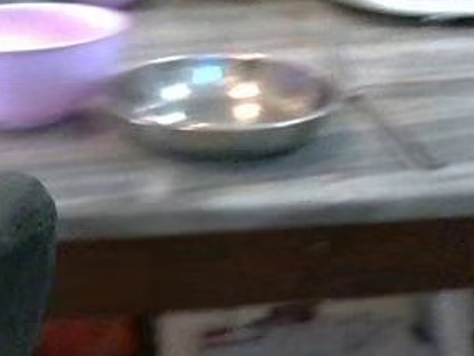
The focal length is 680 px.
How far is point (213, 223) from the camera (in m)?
0.373
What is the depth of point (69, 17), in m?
0.515
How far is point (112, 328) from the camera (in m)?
1.004
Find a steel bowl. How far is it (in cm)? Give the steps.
Position in the image: (200, 105)
Edge pixels: (107, 106), (335, 106)
Apparent span = 335 − 107 = 228 px
True span ≈ 14.9 cm
Depth = focal length × true span ÷ apparent span = 680 × 14.9 ÷ 228 = 44.4 cm
